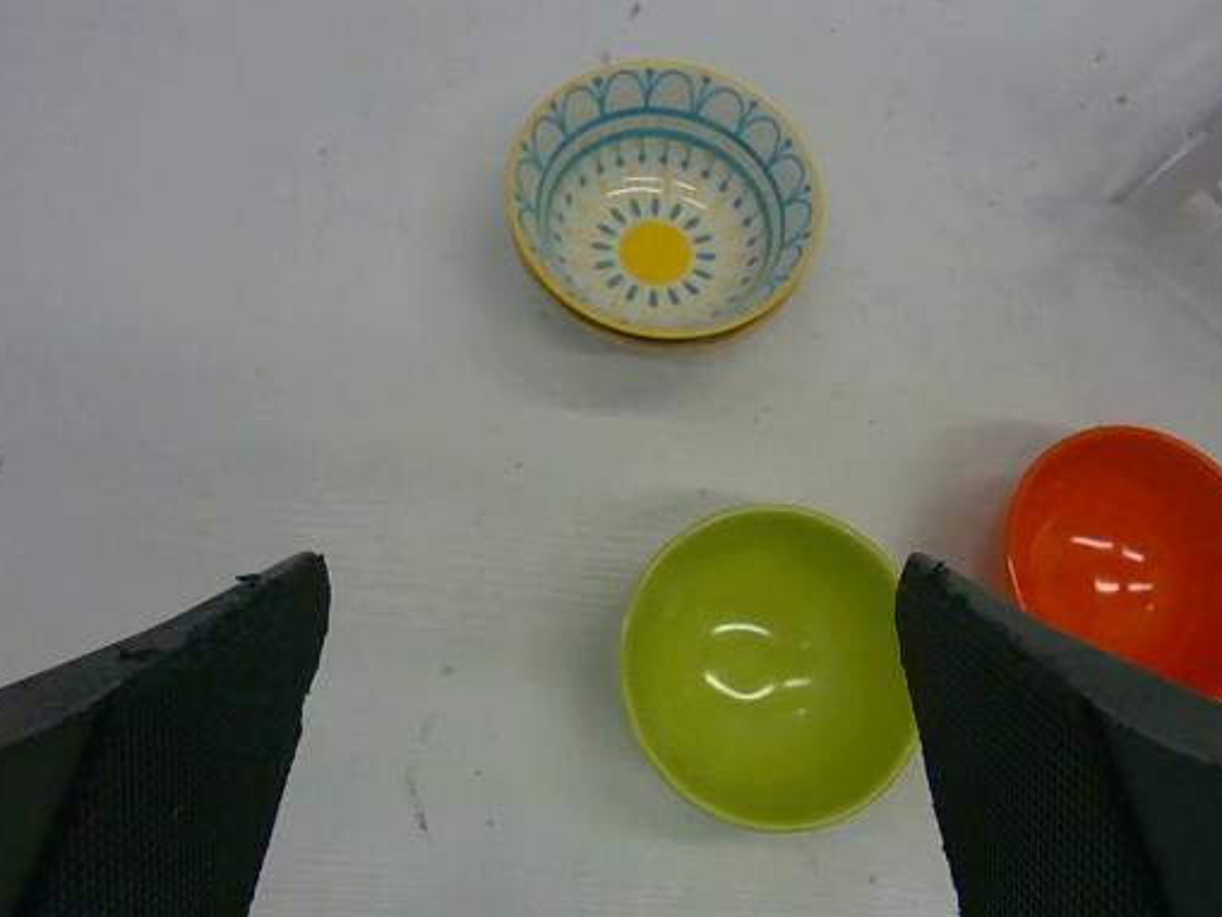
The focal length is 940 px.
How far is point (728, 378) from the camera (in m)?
0.41
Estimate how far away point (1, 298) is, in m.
0.38
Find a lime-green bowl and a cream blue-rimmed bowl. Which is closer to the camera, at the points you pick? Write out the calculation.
Lime-green bowl: at (764, 680), depth ≈ 36.0 cm
Cream blue-rimmed bowl: at (663, 188), depth ≈ 40.5 cm
Comparison: 36.0 < 40.5
Closer to the camera: lime-green bowl
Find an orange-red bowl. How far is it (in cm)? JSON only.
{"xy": [1136, 543], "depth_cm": 38.8}
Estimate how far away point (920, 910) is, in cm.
36.2
